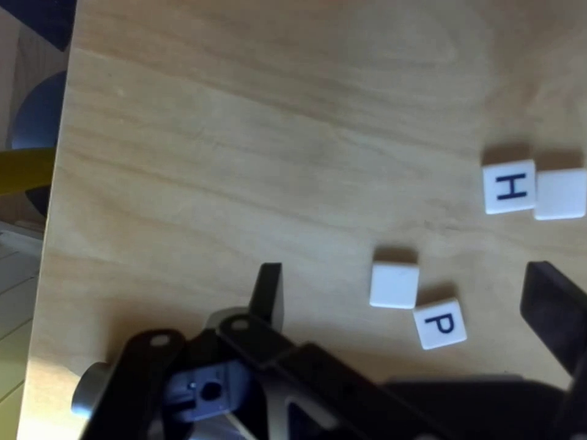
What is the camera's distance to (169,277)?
189 millimetres

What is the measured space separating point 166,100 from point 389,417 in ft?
0.459

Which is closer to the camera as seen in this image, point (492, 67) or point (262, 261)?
point (492, 67)

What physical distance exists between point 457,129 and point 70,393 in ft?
0.653

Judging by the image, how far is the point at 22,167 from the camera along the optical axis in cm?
68.6

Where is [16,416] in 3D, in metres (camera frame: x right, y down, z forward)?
(-0.322, 0.230, 0.544)

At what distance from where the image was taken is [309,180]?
173mm

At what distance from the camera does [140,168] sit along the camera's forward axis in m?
0.179

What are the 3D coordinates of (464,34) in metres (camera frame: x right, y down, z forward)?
(0.060, -0.065, 0.155)

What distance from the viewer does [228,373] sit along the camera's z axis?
0.377ft

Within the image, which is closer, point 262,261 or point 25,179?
point 262,261

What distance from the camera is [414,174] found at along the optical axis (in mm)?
169

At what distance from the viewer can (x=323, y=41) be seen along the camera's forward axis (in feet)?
0.527

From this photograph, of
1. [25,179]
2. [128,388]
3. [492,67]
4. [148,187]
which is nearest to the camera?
[128,388]

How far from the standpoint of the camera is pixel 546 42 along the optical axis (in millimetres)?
153

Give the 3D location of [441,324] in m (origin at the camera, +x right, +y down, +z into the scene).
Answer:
(0.061, 0.043, 0.179)

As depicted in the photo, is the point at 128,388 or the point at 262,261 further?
the point at 262,261

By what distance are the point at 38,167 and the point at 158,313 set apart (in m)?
0.632

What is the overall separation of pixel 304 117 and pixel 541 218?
9.8 cm

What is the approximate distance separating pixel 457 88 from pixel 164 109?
0.108 meters

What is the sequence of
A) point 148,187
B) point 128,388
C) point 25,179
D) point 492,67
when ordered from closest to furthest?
point 128,388 < point 492,67 < point 148,187 < point 25,179

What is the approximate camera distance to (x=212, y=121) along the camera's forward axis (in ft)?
0.563

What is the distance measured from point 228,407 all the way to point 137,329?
9.3 centimetres
